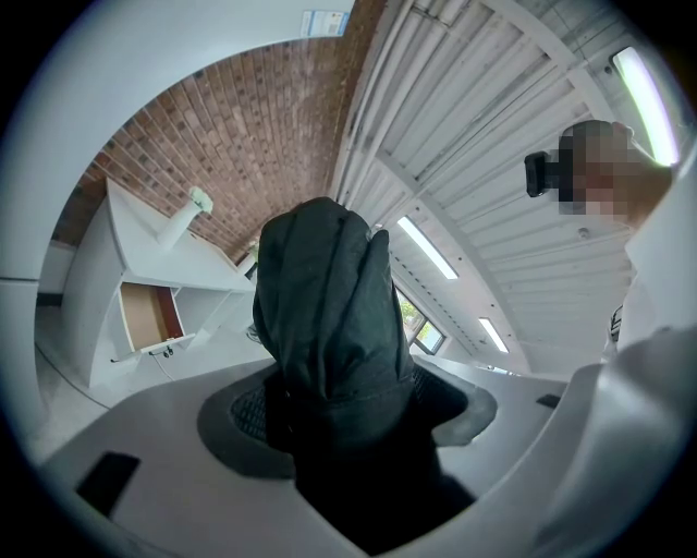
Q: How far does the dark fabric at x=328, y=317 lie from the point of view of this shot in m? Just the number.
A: 0.08
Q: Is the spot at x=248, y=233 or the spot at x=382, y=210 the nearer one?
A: spot at x=248, y=233
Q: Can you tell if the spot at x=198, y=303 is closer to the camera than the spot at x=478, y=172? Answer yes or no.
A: Yes.
